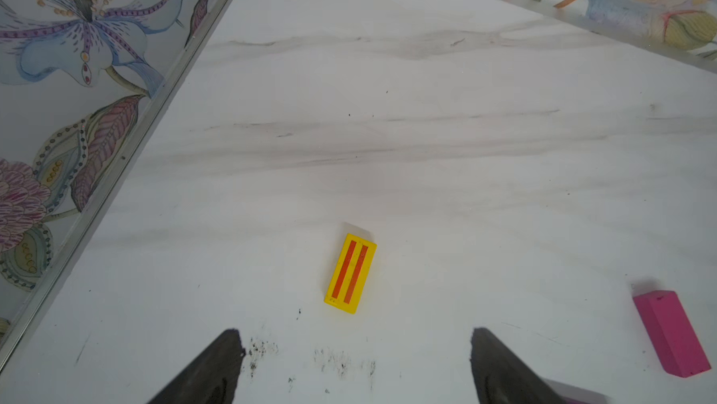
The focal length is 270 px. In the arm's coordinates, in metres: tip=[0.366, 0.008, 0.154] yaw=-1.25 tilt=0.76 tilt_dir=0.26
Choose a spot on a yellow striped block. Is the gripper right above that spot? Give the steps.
Yellow striped block: at (351, 273)
Going straight down, the gripper lands at: (348, 306)
Error right in the image ≈ 0.002 m
Error up in the image ≈ 0.026 m
Image right, in the arm's axes = (cos(yaw), sin(yaw)) = (cos(-1.25), sin(-1.25)) = (0.315, -0.949)
Image up, in the arm's axes = (-sin(yaw), cos(yaw)) = (0.949, 0.315)
Move = error right × image right + error up × image up = 0.002 × (0.315, -0.949) + 0.026 × (0.949, 0.315) = (0.025, 0.006) m
New position = tip + move = (0.366, 0.008) + (0.025, 0.006) = (0.391, 0.014) m
Length of the move = √(0.025² + 0.006²) = 0.026 m
Lined up (within 0.02 m)? 0.026 ≥ 0.02, so no
